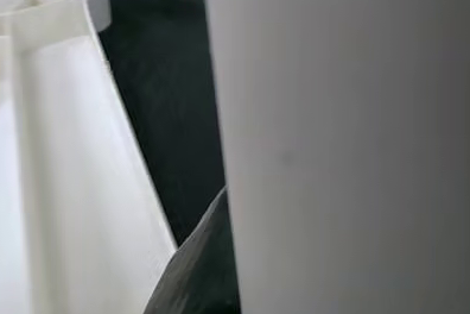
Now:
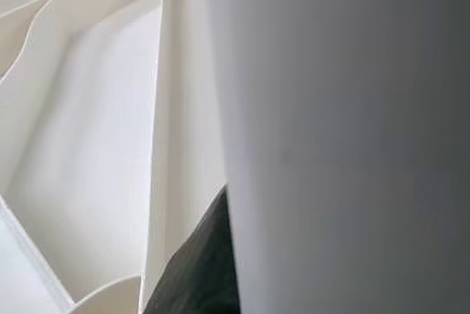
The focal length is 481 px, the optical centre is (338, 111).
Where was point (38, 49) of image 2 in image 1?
out of view
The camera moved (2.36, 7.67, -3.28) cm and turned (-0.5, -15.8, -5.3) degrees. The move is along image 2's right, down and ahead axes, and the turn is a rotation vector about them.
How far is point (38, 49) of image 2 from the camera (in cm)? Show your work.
Same point in image 1: out of view, so can't triangulate
Depth ≈ 35.0 cm
